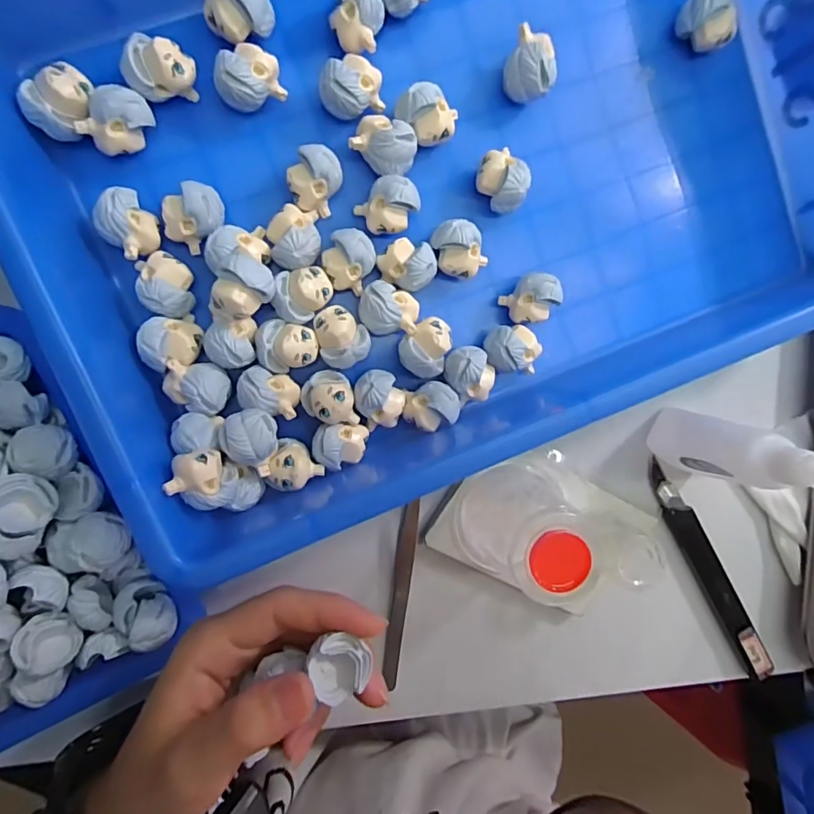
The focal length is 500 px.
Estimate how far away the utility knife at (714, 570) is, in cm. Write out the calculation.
Edge pixels: (651, 459), (766, 678)
Physical span parallel to the image plane ≈ 14.2 cm
Apparent span = √((766 − 651)² + (678 − 459)²) = 247 px
Distance = focal length × physical span / apparent span = 500 × 14.2 / 247 = 28.7 cm
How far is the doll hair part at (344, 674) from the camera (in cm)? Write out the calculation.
Edge pixels: (336, 632), (336, 706)
Physical span parallel to the image plane ≈ 2.8 cm
Apparent span = 706 − 632 = 74 px
Distance = focal length × physical span / apparent span = 500 × 2.8 / 74 = 18.9 cm
